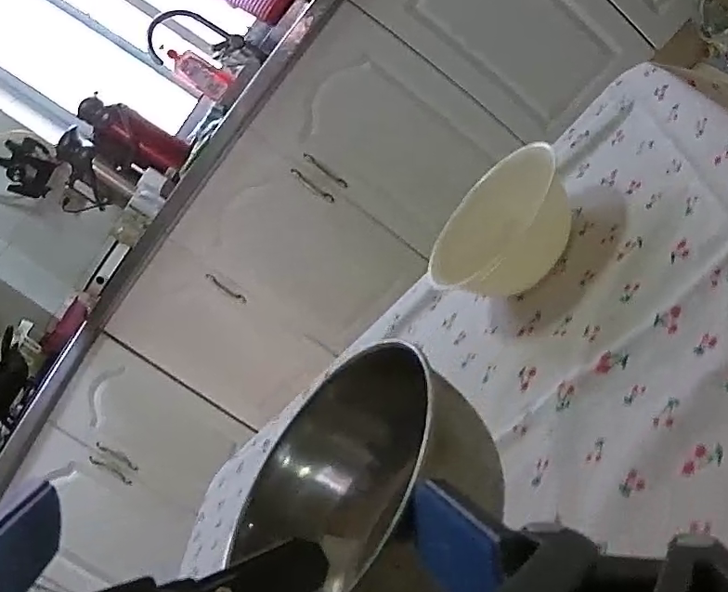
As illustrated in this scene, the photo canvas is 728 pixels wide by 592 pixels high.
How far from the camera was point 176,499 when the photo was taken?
164.5 cm

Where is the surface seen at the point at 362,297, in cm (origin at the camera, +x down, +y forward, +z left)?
(0.4, 167.7, 0.3)

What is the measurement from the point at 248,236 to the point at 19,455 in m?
0.734

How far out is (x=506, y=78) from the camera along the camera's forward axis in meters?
1.386

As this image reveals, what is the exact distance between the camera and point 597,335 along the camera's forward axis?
0.308m

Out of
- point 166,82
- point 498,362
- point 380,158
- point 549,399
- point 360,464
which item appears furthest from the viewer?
point 166,82

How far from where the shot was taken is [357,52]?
138.1cm

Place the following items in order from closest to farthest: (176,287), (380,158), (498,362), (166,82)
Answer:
(498,362) < (380,158) < (176,287) < (166,82)

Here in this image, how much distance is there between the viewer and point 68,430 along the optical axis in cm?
154.9

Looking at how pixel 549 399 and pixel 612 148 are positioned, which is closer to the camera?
pixel 549 399

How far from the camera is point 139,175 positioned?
192.5 centimetres

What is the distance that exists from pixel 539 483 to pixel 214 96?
1808 mm

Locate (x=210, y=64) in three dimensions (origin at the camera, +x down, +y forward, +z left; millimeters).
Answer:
(-652, 1851, 411)

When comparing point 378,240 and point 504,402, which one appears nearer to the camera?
point 504,402

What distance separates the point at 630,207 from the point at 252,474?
1.226 ft

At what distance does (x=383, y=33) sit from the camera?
135.6cm

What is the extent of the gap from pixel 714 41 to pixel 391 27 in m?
0.643

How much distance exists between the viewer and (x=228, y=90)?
1.867 metres

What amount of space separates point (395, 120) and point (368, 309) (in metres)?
0.474

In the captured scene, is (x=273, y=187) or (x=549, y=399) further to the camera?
(x=273, y=187)

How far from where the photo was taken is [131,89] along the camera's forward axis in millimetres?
2022

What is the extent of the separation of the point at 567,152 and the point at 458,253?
10.5 centimetres

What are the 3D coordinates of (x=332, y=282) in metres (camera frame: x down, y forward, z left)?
(-0.031, 1.662, 0.073)
